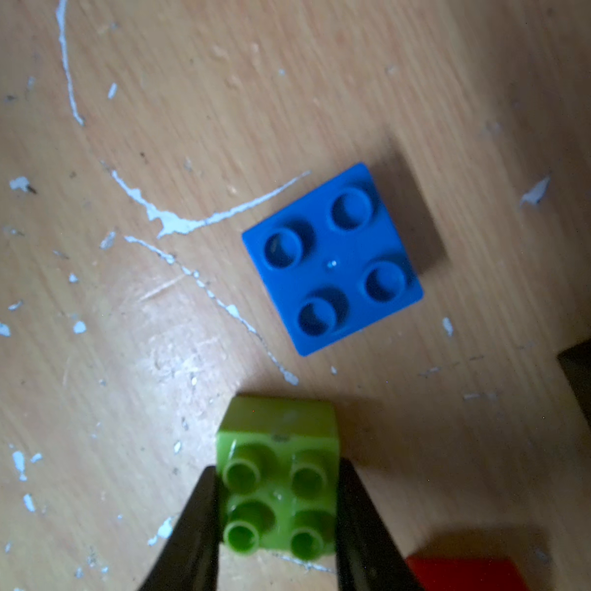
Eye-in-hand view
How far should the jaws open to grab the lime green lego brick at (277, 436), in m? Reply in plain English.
Best guess: 0.029 m.

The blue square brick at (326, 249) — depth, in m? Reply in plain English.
0.073 m, roughly.

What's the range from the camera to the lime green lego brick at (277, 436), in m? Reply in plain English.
About 0.083 m from the camera.

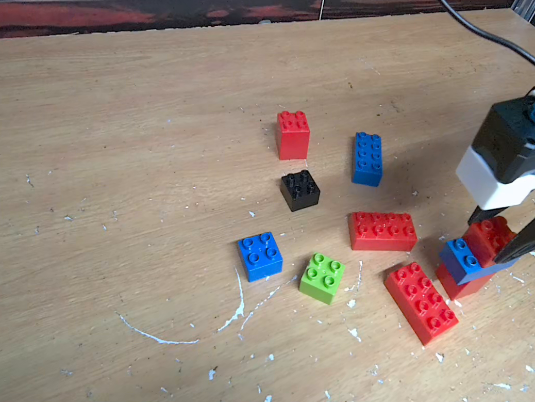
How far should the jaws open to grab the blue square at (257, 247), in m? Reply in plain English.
Best guess: 0.032 m.

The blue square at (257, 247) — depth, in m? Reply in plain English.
0.308 m, roughly.

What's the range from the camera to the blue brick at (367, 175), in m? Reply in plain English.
About 0.389 m from the camera.

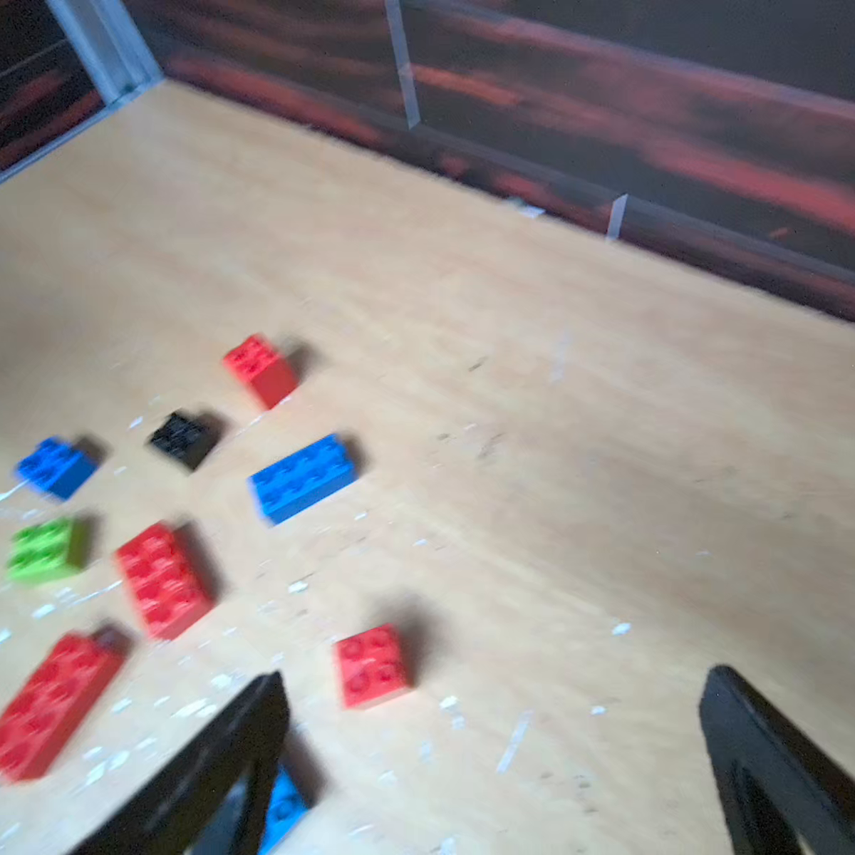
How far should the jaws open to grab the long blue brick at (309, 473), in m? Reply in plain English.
Best guess: 0.036 m.

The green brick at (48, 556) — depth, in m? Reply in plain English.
0.307 m, roughly.

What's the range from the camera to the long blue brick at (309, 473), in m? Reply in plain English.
About 0.325 m from the camera.

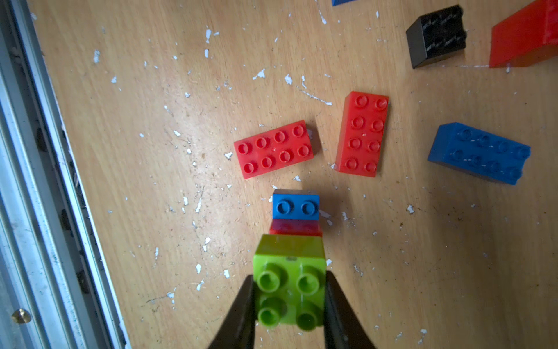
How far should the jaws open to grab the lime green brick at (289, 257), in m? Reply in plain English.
Best guess: 0.028 m.

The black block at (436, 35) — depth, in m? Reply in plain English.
0.153 m, roughly.

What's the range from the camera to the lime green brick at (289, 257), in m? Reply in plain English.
About 0.080 m from the camera.

